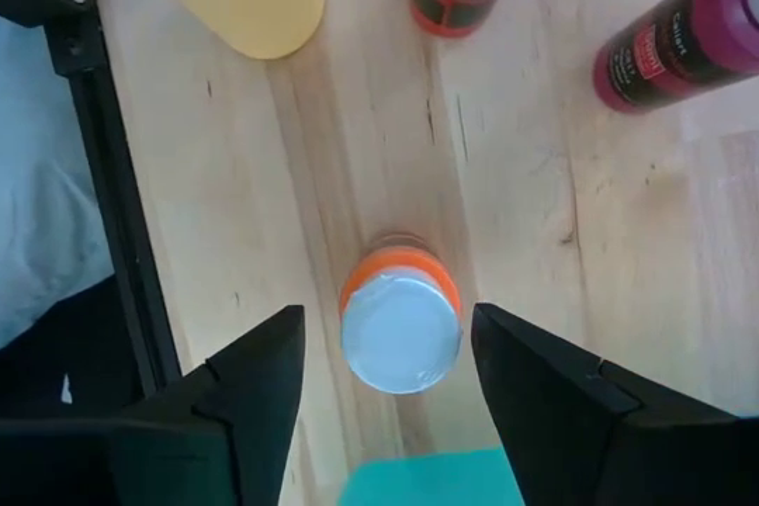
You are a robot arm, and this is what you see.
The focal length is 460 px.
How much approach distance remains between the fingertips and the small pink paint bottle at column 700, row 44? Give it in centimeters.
Roughly 3.7 cm.

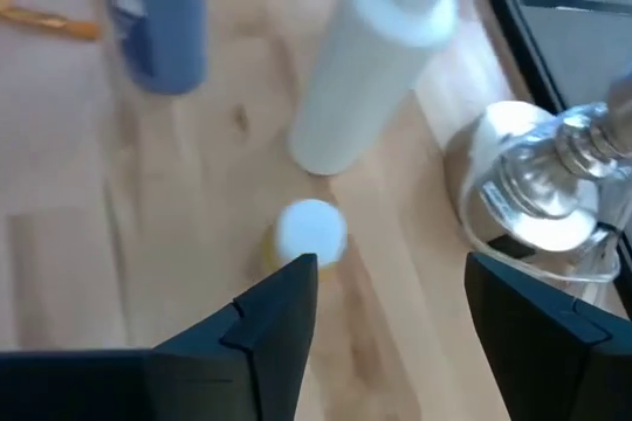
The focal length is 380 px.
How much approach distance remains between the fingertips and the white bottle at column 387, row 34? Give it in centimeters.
Roughly 6.3 cm.

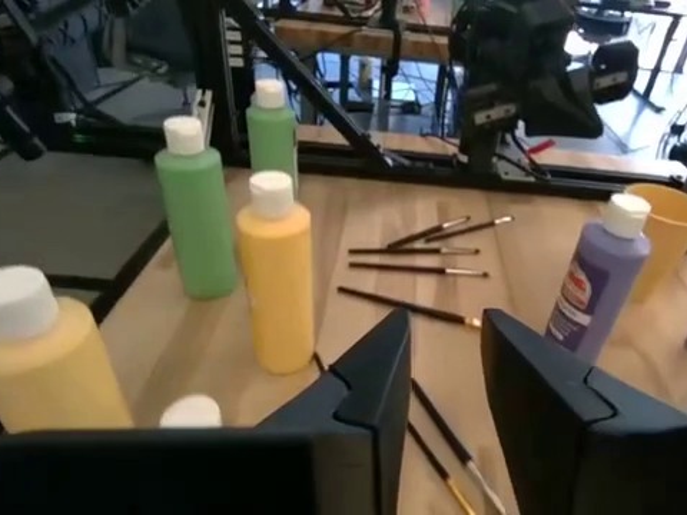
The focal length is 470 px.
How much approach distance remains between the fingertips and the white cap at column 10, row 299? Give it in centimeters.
Roughly 7.8 cm.

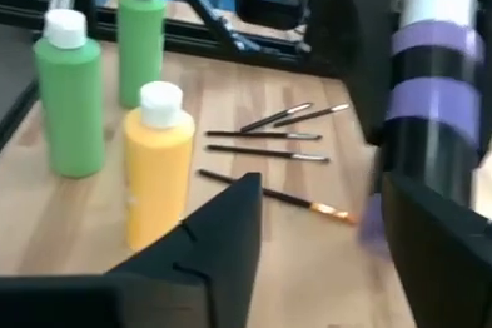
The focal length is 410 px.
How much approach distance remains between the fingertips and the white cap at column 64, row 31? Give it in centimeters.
Roughly 22.8 cm.

